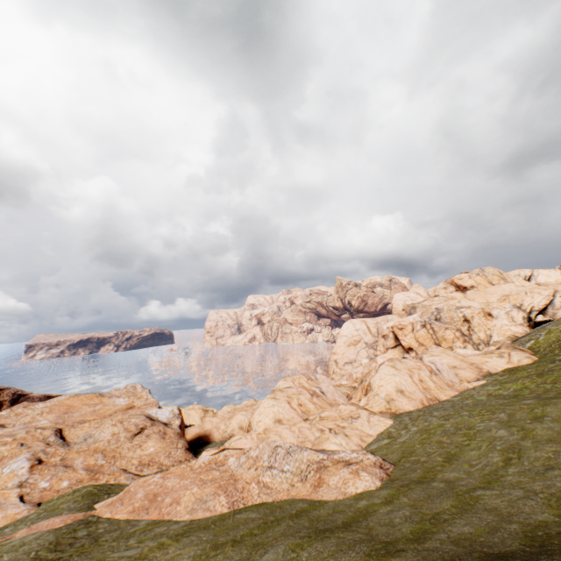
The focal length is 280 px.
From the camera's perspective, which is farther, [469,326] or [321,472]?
[469,326]

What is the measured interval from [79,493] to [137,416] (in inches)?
482

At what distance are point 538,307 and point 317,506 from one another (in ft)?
255

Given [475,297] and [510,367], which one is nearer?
[510,367]

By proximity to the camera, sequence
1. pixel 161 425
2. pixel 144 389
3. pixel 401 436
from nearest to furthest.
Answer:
pixel 401 436, pixel 161 425, pixel 144 389

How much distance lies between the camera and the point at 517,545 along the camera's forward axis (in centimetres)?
699

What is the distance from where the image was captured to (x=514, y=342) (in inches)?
2340

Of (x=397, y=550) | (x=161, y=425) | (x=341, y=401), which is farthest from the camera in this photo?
(x=341, y=401)

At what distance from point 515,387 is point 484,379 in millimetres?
11385

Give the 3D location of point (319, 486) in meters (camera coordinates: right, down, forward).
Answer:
(2.22, 11.68, 15.95)

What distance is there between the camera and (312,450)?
61.2ft

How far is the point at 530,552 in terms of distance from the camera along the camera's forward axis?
6414mm

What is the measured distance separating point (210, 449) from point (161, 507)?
29.5 feet

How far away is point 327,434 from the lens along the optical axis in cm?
2441

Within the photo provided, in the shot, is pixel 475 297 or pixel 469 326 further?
pixel 475 297

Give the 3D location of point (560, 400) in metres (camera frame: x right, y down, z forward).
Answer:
(19.84, 8.48, 19.88)

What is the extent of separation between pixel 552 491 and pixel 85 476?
31460 millimetres

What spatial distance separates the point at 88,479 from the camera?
2389 centimetres

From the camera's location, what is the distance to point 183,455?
1196 inches

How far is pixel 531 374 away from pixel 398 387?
52.1ft

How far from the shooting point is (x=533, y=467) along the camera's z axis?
1312 cm

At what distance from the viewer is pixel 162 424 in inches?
1323

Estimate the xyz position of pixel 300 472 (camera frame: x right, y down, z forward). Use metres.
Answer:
(1.21, 11.79, 17.27)
